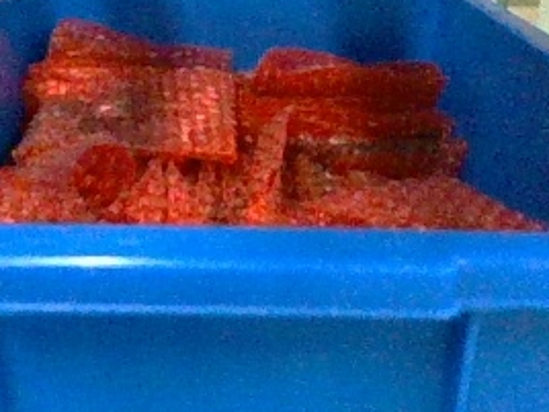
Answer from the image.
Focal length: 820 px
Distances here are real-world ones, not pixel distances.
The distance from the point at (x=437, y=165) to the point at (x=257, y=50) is 18.8 cm.
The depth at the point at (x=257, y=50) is 66.5 cm.
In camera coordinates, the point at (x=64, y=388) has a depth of 22.8 cm.
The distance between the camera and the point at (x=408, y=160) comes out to 56.0 cm.
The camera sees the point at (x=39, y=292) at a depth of 19.9 cm.
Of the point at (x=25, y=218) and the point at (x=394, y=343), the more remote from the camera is the point at (x=25, y=218).
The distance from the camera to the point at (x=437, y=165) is 56.4 cm.
